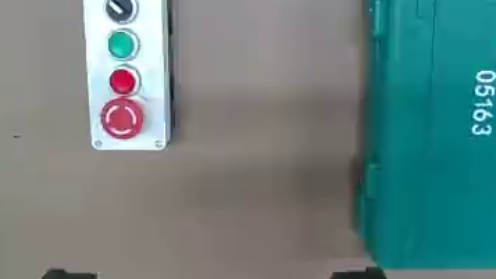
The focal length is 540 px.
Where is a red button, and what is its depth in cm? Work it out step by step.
Position in the image: (122, 115)
Endpoints: (114, 101), (132, 137)
Size in pixels = sqrt((132 - 114)^2 + (137 - 101)^2) = 40 px
Real size ≈ 3.6 cm
Distance from the camera = focal length * real size / size in pixels = 540 * 3.6 / 40 = 48.6 cm
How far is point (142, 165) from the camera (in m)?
0.585
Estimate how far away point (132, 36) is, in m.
0.481
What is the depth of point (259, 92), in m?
0.568
